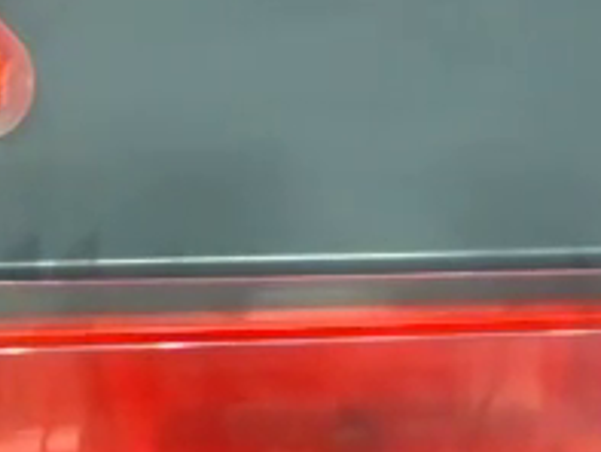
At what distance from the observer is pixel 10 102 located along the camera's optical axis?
0.657ft

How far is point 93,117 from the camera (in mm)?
203

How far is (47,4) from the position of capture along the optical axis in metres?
0.221

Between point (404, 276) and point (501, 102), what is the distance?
5.3 cm

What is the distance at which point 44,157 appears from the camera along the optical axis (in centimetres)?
19.6

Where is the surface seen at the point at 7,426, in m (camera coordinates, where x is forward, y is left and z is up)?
(0.182, 0.053, -0.036)

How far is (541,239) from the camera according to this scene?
0.196 meters

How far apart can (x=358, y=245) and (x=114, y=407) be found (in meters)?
0.054

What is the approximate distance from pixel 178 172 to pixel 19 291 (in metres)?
0.039

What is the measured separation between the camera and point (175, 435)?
18.7 centimetres

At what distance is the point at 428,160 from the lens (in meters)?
0.205

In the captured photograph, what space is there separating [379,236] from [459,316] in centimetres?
2.1

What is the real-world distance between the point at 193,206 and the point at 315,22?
0.191ft

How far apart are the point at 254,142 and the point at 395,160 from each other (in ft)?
0.095

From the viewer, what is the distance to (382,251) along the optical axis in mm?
190

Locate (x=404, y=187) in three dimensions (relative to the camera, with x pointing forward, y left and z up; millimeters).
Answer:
(200, -21, 8)

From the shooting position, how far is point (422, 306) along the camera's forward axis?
188mm

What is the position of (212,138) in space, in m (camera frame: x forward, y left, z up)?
(0.203, 0.018, 0.018)
